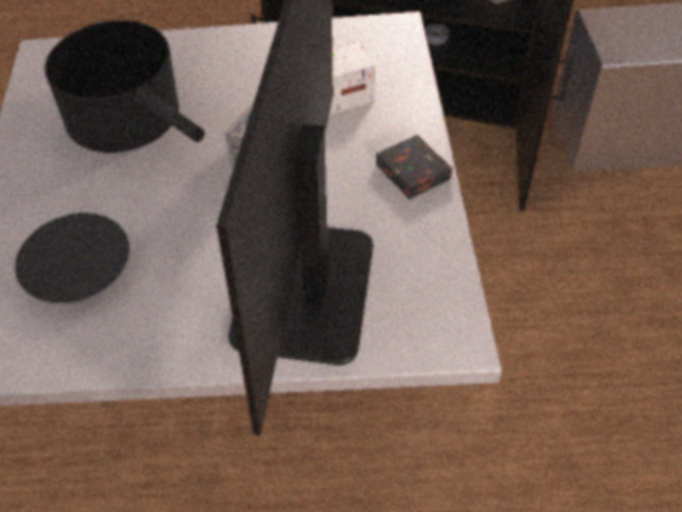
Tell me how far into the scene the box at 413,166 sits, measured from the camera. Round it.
126 centimetres
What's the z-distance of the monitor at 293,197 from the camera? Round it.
94 centimetres
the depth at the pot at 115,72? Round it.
143 centimetres
